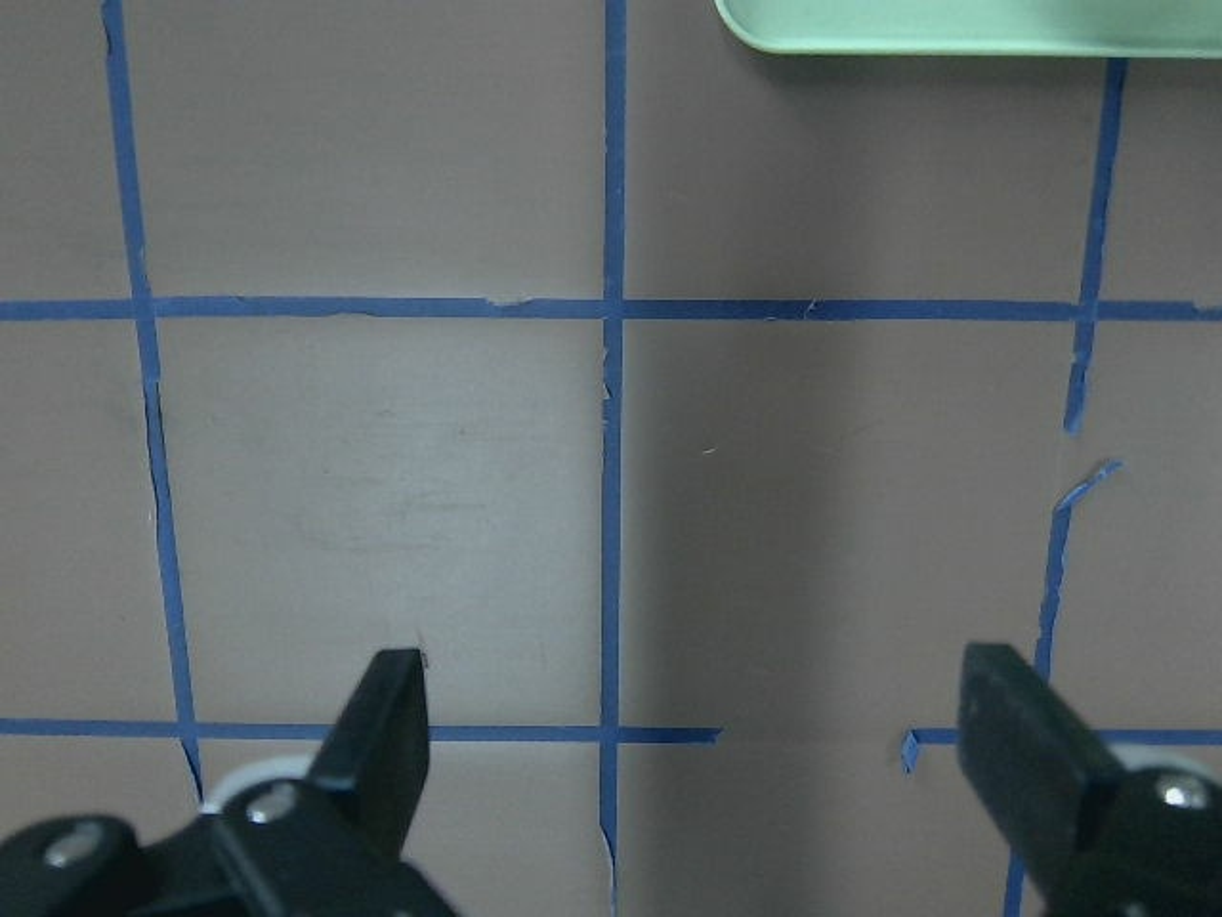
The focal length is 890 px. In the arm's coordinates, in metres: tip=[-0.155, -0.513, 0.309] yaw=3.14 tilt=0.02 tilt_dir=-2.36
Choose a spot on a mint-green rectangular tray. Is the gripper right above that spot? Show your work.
Mint-green rectangular tray: pixel (783, 27)
Where the gripper would land: (655, 417)
Error right in the picture ~ 0.062 m
Error up in the picture ~ 0.182 m
Picture right, in the arm's axes = (cos(yaw), sin(yaw)) = (cos(3.14), sin(3.14)) = (-1.000, 0.002)
Picture up, in the arm's axes = (-sin(yaw), cos(yaw)) = (-0.002, -1.000)
Move = error right * picture right + error up * picture up = 0.062 * (-1.000, 0.002) + 0.182 * (-0.002, -1.000) = (-0.062, -0.182) m
Target = tip + move = (-0.155, -0.513) + (-0.062, -0.182) = (-0.217, -0.695) m
Length of the move = sqrt((-0.062)**2 + (-0.182)**2) = 0.192 m
Lined up (within 0.02 m)? 0.192 >= 0.02, so no
